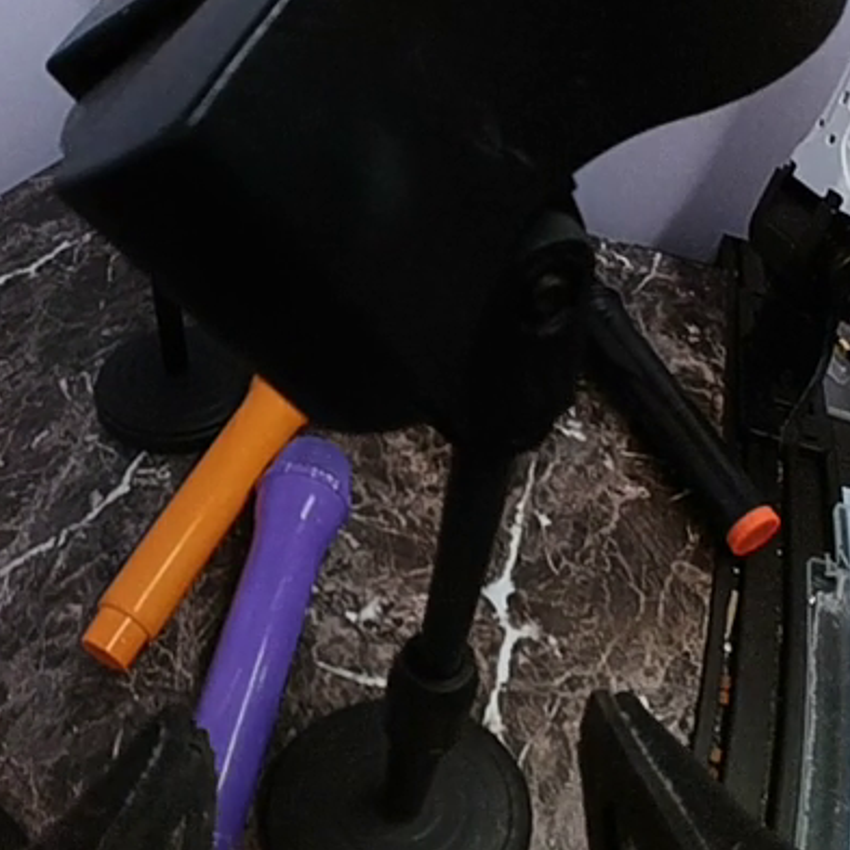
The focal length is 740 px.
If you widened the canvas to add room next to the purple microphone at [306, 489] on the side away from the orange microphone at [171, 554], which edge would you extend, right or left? right
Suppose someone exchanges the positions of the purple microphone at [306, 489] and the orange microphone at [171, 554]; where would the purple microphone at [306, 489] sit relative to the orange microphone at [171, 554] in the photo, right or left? left
